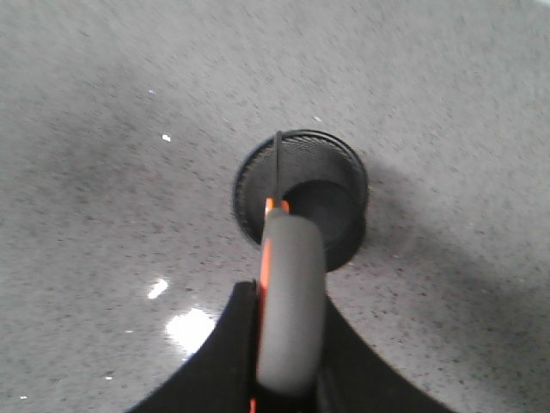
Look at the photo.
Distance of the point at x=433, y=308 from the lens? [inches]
~12.8 inches.

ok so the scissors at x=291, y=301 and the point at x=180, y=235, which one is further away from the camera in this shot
The point at x=180, y=235.

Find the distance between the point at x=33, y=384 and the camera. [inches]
~14.6 inches.

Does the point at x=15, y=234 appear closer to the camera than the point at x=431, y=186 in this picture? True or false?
False.

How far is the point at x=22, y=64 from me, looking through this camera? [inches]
~19.5 inches.

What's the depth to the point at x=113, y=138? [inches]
~17.2 inches.

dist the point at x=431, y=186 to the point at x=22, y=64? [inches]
~18.6 inches.

